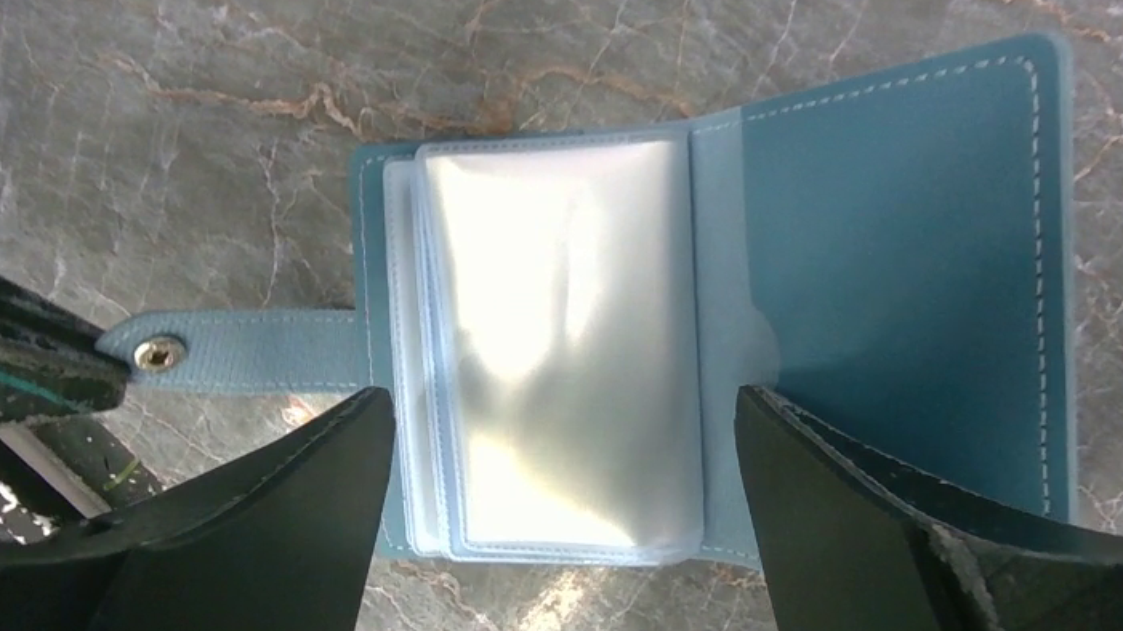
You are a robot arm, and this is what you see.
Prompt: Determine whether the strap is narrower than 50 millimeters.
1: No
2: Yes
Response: 2

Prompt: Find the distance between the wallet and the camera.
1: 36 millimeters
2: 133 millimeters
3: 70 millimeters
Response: 2

